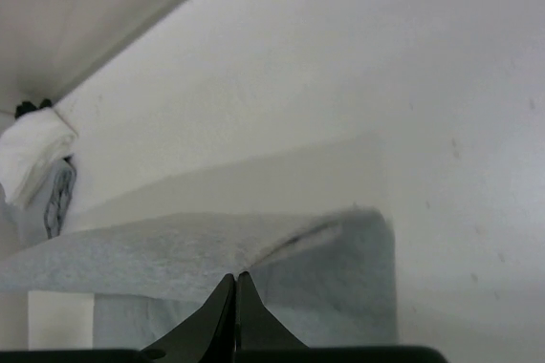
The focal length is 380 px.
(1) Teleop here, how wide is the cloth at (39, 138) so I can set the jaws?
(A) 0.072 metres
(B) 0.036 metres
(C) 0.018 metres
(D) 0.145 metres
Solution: D
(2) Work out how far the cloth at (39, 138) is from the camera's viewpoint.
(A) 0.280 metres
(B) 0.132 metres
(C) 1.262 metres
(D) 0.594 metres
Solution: D
